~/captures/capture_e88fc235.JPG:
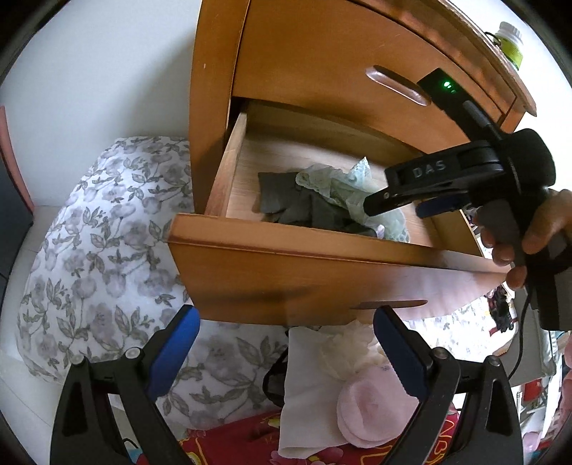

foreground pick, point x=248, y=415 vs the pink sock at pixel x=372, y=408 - the pink sock at pixel x=372, y=408
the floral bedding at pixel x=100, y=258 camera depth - 31.0 cm
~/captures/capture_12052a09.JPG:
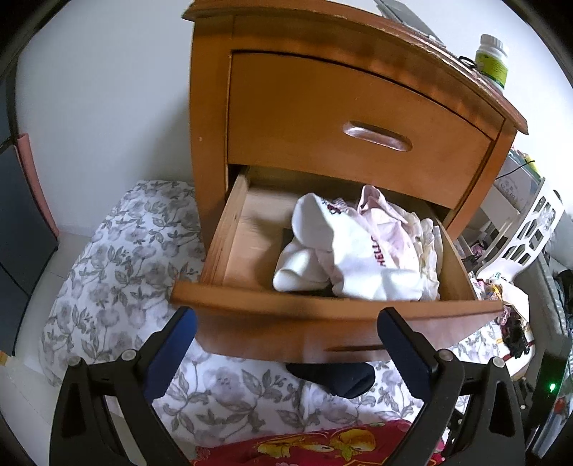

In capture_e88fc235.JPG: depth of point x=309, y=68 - 17.3 cm
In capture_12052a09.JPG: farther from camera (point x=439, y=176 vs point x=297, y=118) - point x=439, y=176
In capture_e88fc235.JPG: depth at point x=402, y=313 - 21.8 cm
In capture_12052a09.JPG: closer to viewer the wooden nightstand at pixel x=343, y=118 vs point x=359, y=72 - point x=359, y=72
